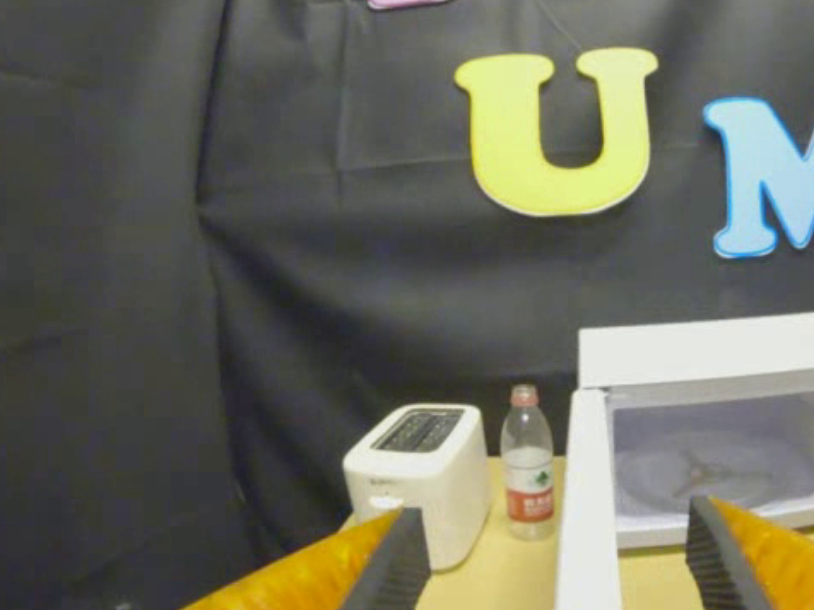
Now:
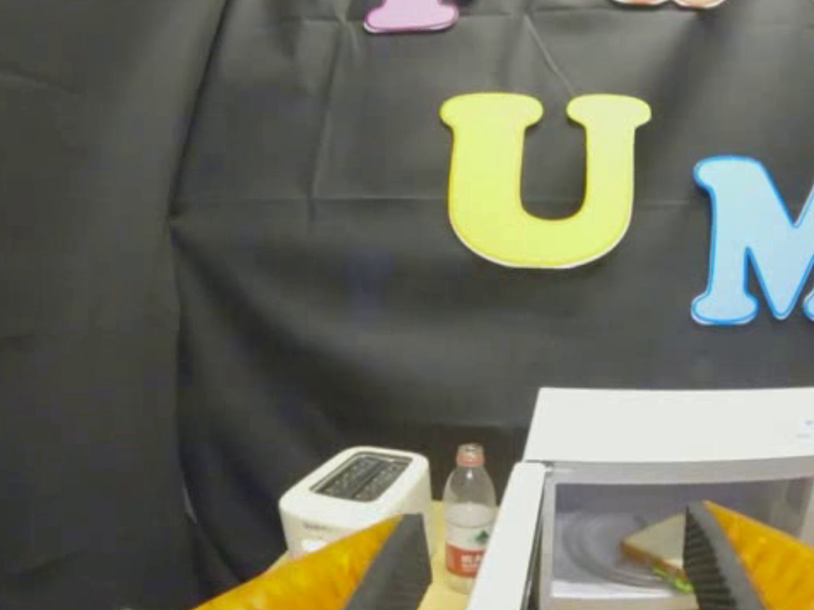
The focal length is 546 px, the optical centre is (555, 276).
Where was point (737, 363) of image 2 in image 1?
[764, 292]
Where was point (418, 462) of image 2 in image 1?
[470, 412]
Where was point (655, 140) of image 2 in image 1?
[664, 88]
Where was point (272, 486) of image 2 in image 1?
[326, 455]
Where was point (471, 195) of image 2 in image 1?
[493, 152]
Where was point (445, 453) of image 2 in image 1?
[497, 399]
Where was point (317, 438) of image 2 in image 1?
[363, 405]
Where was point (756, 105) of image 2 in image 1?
[756, 49]
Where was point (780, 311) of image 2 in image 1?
[799, 241]
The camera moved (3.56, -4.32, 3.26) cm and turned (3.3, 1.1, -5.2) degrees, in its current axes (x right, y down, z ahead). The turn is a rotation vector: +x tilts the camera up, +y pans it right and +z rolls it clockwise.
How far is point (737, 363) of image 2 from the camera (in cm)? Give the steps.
Same point in image 1: (764, 292)
Lens distortion: too large to triangulate
Depth by eye ≈ 90.1 cm
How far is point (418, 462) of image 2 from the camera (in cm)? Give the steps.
Same point in image 1: (470, 412)
Lens distortion: too large to triangulate
Depth by eye ≈ 65.6 cm
